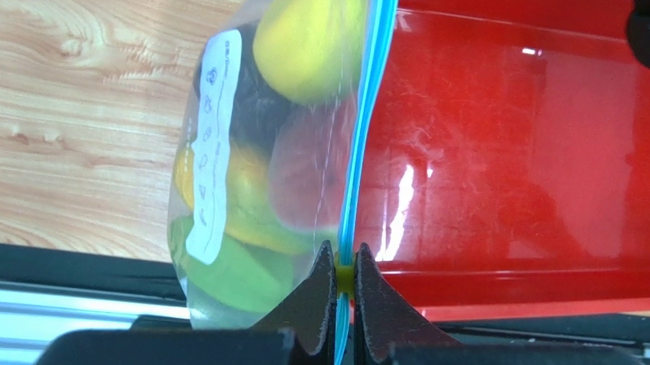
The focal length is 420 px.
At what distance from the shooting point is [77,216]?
14.29 inches

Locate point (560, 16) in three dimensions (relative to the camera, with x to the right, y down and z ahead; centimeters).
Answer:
(22.6, -15.9, 39.2)

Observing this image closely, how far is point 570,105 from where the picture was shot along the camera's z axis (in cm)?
43.2

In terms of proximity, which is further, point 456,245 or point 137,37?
point 456,245

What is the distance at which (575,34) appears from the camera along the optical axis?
426 millimetres

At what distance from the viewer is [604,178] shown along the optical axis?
443 mm

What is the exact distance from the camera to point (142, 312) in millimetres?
375

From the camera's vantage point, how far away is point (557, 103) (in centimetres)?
42.9

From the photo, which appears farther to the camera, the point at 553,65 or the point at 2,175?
the point at 553,65

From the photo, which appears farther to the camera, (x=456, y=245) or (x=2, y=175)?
(x=456, y=245)

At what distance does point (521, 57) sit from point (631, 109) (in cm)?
14.9

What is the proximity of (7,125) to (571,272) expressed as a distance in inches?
21.67

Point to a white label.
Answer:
(218, 153)

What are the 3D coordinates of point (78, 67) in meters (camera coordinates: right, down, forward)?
(-0.201, -0.094, 0.357)

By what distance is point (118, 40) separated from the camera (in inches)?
14.21

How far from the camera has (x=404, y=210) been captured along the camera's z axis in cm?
40.8

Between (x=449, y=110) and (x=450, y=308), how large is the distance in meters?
0.190

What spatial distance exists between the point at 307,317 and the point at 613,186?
0.487 metres
